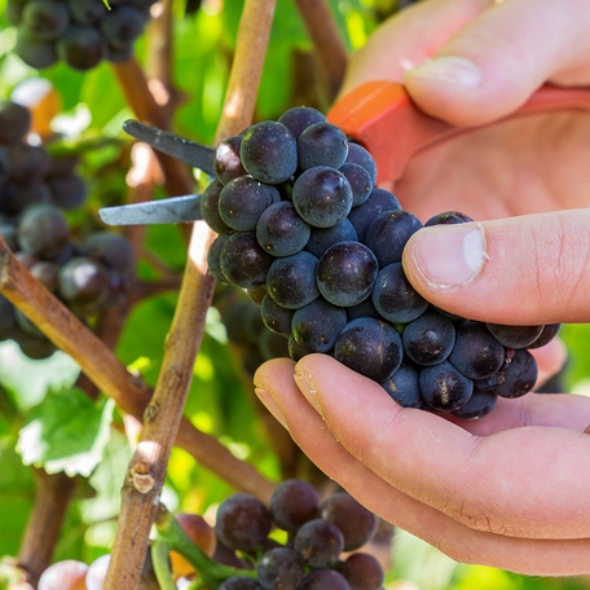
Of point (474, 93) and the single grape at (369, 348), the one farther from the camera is point (474, 93).
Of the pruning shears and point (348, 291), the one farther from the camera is the pruning shears.
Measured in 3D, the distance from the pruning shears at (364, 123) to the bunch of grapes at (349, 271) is 4.1 inches.
